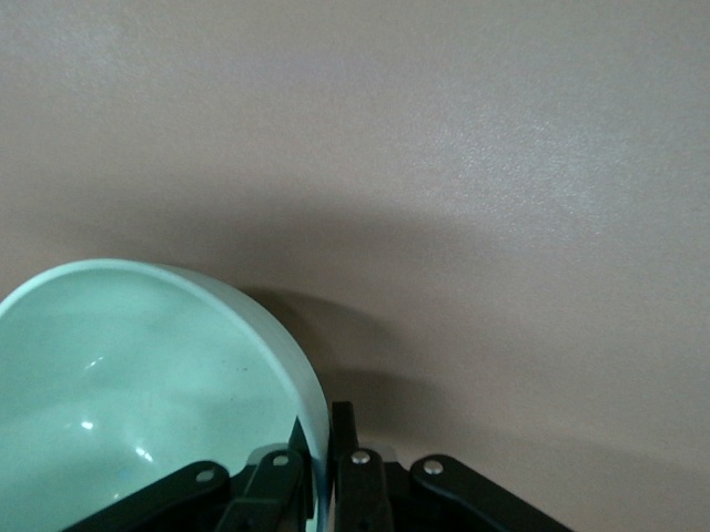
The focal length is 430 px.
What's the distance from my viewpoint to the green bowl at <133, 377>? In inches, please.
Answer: 6.6 inches
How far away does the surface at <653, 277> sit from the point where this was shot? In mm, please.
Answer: 157 millimeters
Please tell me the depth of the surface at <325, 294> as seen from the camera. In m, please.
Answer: 0.172 meters
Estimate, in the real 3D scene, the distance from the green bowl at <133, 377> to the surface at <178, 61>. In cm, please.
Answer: 12.5 centimeters
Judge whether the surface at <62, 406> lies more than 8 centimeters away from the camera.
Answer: Yes
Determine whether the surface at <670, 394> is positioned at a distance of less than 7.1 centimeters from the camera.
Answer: No
